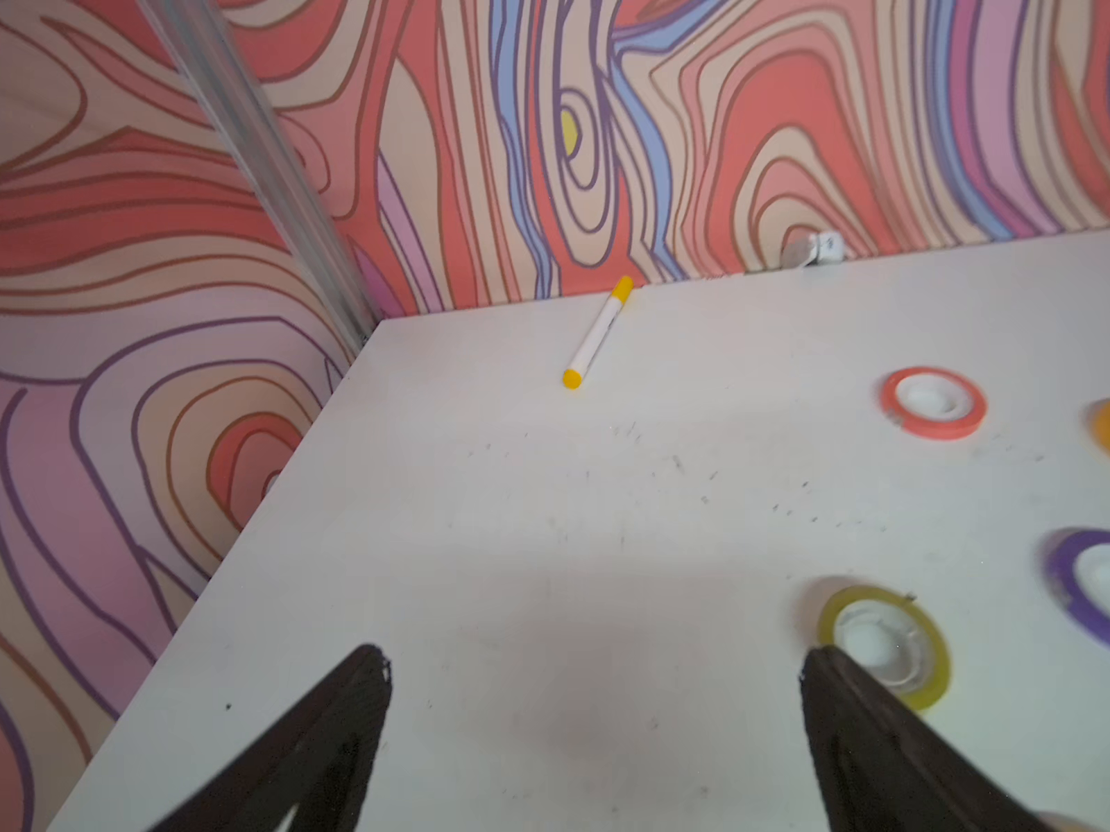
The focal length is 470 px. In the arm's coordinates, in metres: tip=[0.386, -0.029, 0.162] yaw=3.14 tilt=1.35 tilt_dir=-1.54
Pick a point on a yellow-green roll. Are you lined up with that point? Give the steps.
Yellow-green roll: pixel (883, 640)
Spot straight below the gripper: (646, 830)
Gap right in the image ≈ 0.112 m
Gap up in the image ≈ 0.056 m
Image right, in the arm's axes = (cos(yaw), sin(yaw)) = (cos(3.14), sin(3.14)) = (-1.000, 0.002)
Image up, in the arm's axes = (-sin(yaw), cos(yaw)) = (-0.002, -1.000)
Move = gap right × image right + gap up × image up = 0.112 × (-1.000, 0.002) + 0.056 × (-0.002, -1.000) = (-0.112, -0.056) m
Target = tip + move = (0.386, -0.029) + (-0.112, -0.056) = (0.274, -0.085) m
Distance to move = √((-0.112)² + (-0.056)²) = 0.125 m
Lined up (within 0.02 m)? 0.125 ≥ 0.02, so no
